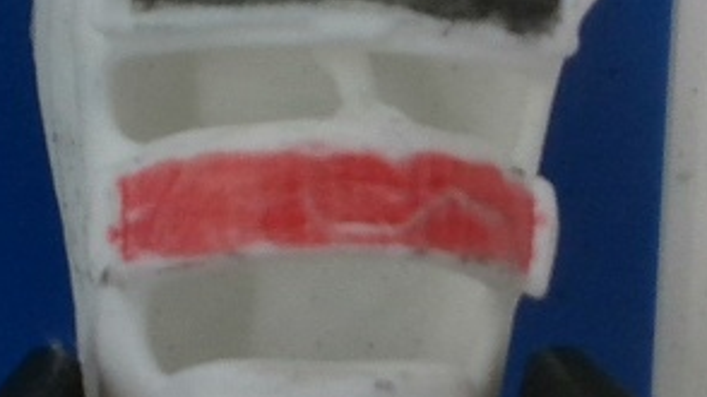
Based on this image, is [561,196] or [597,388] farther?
[561,196]

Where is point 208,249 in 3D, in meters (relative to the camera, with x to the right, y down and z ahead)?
(-0.012, 0.004, 0.088)

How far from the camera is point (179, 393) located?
8.9cm

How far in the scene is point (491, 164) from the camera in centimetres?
9.4

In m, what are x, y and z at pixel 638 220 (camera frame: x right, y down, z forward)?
(0.039, 0.003, 0.157)

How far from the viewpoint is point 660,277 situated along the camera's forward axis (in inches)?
6.34

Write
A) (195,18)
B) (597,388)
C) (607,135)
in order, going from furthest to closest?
1. (607,135)
2. (597,388)
3. (195,18)

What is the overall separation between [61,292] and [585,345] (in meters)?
0.07

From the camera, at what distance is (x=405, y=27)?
0.09 m

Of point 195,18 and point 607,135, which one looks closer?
point 195,18

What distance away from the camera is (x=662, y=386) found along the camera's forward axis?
0.17 metres

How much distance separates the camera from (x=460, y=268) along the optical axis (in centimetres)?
9.3

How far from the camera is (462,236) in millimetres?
92

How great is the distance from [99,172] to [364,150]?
2.3 centimetres

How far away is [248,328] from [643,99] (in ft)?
0.26

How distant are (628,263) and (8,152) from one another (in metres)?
0.09

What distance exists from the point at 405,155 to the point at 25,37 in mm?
57

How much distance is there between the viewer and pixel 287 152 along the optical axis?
0.09 meters

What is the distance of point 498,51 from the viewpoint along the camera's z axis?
0.307ft

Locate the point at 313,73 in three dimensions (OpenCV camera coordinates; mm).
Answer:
(-3, -11, 93)

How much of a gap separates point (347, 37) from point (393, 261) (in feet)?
0.06

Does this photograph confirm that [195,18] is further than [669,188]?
No

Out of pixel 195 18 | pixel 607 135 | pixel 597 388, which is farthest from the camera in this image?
pixel 607 135
